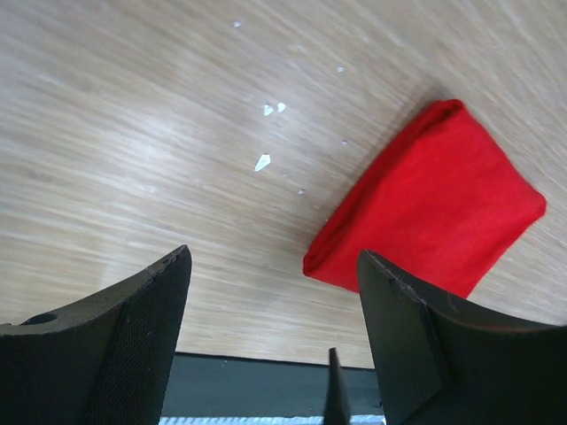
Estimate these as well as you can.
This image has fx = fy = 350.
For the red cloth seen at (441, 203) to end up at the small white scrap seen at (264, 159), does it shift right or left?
left
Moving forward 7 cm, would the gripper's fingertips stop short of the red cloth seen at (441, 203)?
yes
